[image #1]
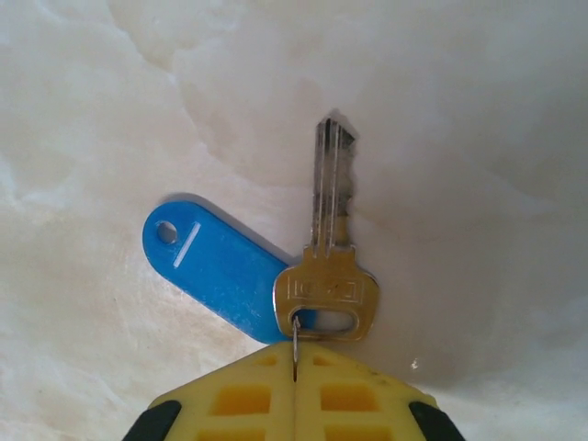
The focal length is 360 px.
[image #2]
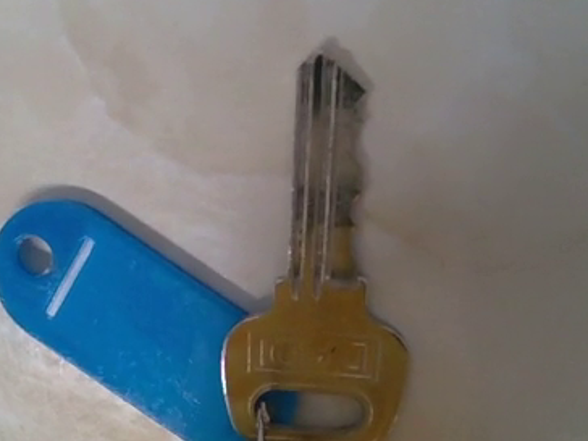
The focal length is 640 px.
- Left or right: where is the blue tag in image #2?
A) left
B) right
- A
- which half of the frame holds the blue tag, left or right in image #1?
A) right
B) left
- B
